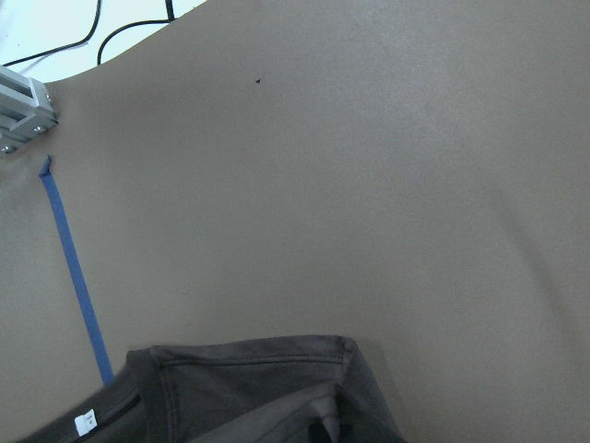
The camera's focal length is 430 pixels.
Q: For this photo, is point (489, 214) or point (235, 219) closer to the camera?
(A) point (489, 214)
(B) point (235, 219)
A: A
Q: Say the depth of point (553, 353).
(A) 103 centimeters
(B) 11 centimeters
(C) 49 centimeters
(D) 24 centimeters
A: D
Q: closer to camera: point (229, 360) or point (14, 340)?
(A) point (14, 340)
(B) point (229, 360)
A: B
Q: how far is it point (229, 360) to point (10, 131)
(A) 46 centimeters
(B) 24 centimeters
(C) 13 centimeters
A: B
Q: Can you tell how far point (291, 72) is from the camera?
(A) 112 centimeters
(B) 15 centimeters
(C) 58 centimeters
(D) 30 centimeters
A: D
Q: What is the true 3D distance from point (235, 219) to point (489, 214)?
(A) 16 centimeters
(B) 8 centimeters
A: A
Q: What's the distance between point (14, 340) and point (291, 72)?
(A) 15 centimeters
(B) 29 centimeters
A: B
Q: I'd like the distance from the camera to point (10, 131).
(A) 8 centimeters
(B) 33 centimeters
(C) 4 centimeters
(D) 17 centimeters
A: B
